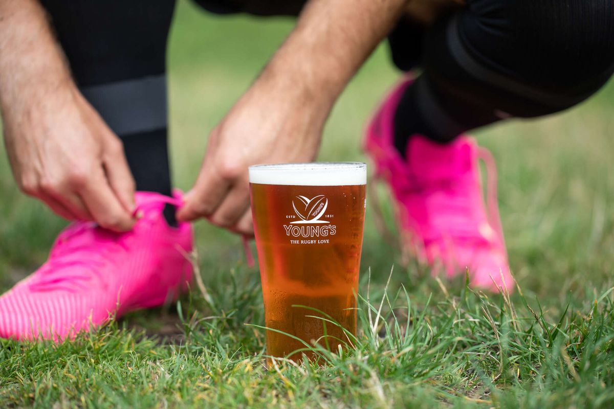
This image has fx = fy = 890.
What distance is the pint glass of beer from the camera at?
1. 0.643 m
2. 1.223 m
1
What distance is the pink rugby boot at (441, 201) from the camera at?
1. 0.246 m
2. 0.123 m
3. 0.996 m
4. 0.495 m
3
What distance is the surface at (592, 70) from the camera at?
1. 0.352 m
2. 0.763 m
2
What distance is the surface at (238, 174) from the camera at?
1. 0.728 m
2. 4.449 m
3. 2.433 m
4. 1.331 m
1
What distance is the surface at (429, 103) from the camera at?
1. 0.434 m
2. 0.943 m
2
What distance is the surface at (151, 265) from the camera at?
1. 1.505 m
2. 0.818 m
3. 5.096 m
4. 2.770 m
2
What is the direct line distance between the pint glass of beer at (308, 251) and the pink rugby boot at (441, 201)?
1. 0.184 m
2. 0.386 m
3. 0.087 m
2
